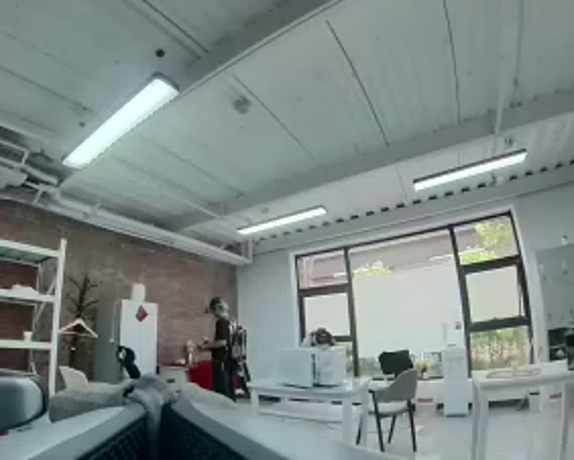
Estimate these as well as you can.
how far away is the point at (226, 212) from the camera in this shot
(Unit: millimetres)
~3964 millimetres

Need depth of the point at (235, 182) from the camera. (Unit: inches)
~140.8 inches

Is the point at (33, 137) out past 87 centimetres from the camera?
Yes

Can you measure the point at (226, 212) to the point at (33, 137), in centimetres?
~247.3 centimetres

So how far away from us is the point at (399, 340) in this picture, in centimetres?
~472.3 centimetres

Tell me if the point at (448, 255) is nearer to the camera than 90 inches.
No

